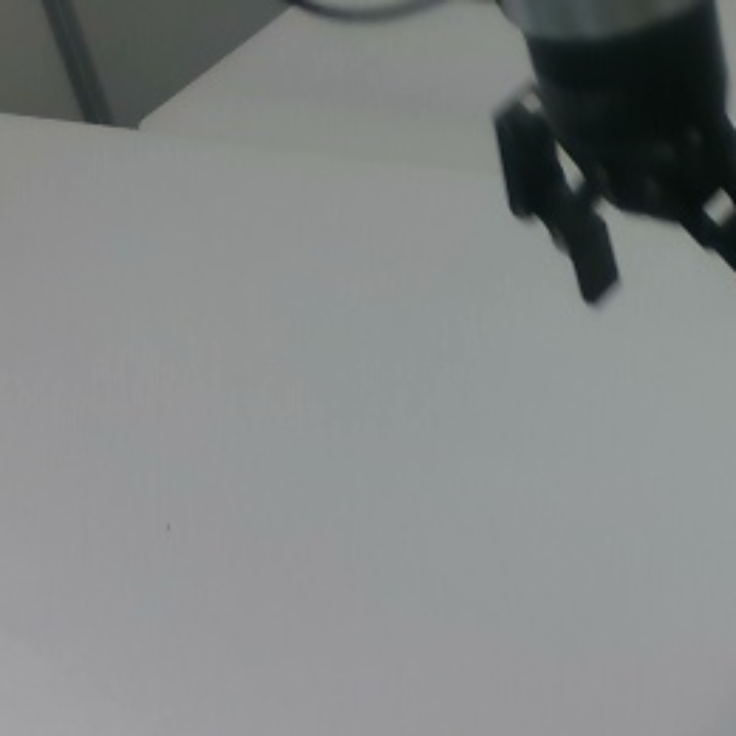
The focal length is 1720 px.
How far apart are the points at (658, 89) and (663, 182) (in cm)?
5.1
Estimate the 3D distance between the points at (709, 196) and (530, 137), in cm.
9.0
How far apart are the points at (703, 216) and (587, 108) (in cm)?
6.9
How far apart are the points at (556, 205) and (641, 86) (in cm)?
12.4
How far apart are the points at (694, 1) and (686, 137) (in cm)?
5.4
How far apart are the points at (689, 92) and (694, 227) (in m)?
0.063
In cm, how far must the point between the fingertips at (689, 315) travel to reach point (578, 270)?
5.2
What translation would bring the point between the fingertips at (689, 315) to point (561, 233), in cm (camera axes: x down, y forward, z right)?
-3.6, -0.4, -5.6
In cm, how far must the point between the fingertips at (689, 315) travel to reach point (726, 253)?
6.9
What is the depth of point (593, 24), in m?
0.610
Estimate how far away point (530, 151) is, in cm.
72.2
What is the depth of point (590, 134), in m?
0.651
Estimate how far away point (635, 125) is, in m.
0.643
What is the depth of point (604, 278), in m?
0.768
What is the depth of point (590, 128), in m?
0.649
